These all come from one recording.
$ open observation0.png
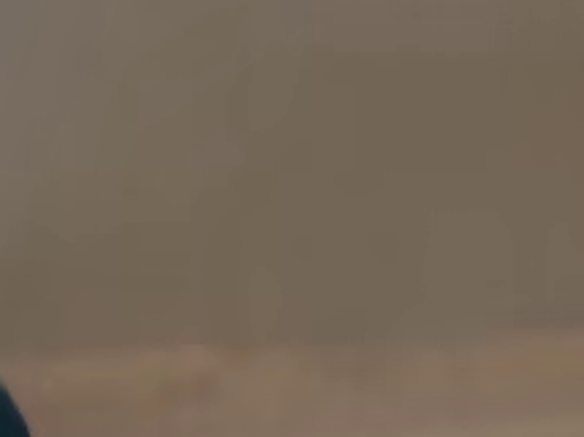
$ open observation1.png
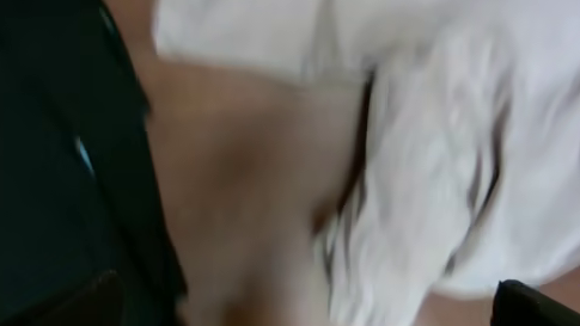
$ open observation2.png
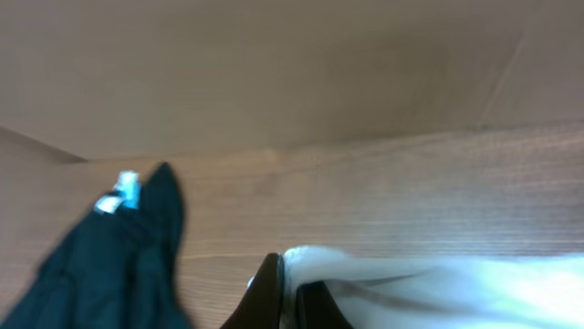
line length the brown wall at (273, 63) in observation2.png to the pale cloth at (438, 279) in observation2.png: 27.1 cm
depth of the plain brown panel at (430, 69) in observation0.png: 56.9 cm
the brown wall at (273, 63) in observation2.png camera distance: 28.3 cm
